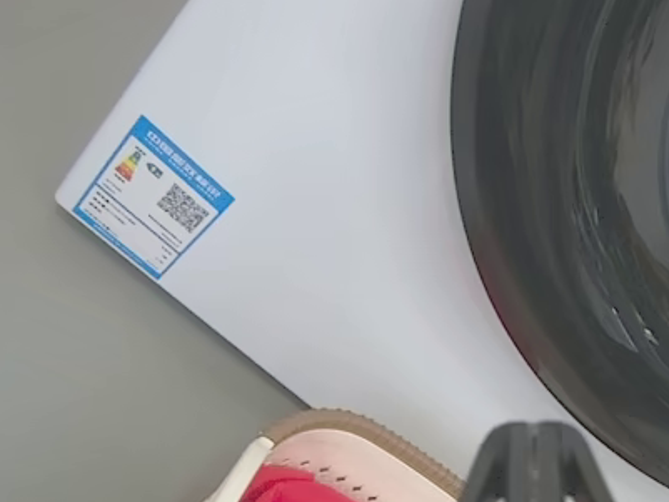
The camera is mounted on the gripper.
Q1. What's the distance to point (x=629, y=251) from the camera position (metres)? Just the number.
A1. 0.421

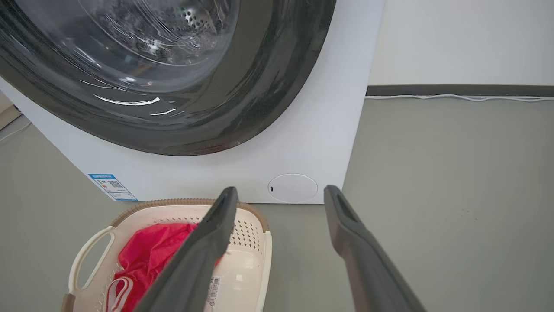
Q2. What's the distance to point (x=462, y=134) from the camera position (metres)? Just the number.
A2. 0.654

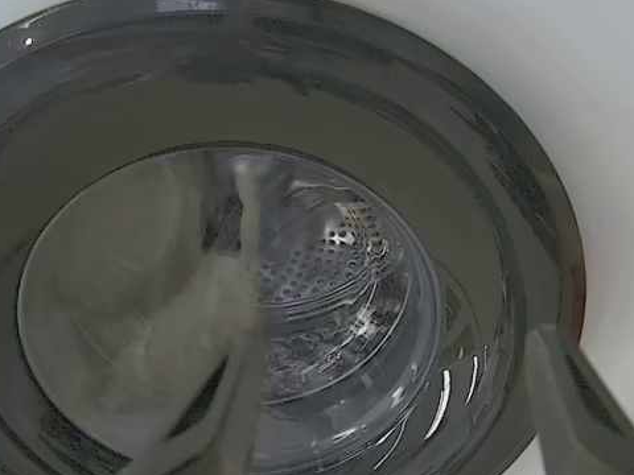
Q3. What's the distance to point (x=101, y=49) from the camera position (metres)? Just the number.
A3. 0.346

